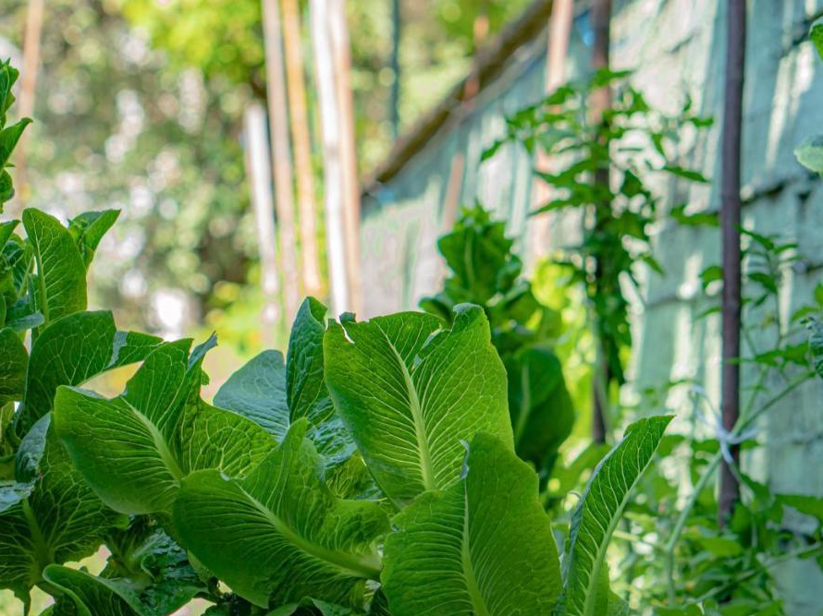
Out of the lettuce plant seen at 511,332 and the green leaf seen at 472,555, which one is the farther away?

lettuce plant

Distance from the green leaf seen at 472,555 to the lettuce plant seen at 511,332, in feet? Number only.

4.1

